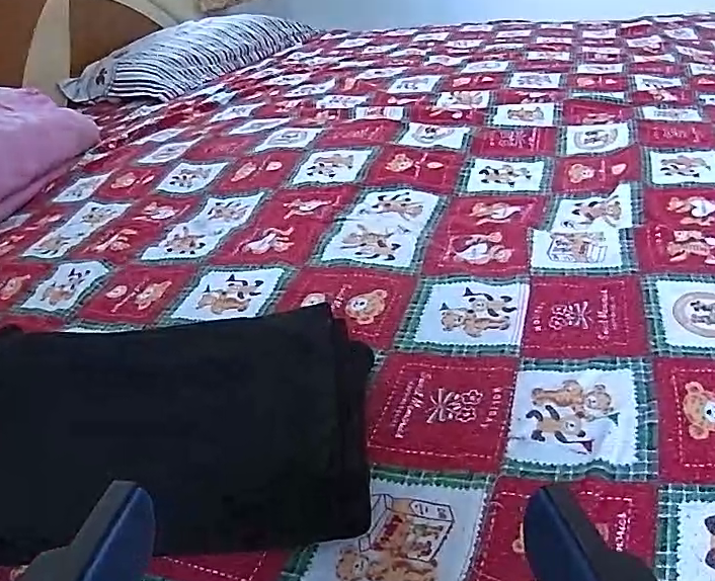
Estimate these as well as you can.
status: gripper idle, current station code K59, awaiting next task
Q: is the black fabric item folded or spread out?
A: Folded
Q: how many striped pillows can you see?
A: There is one striped pillow.
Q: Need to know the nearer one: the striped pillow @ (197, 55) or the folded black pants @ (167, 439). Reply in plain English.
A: The folded black pants is nearer.
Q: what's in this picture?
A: A bed with a red and white teddy bear patterned cover, a black cloth item in front, a striped pillow at the back and something pink on the left.
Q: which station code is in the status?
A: The station code is K59.
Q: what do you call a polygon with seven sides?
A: A heptagon
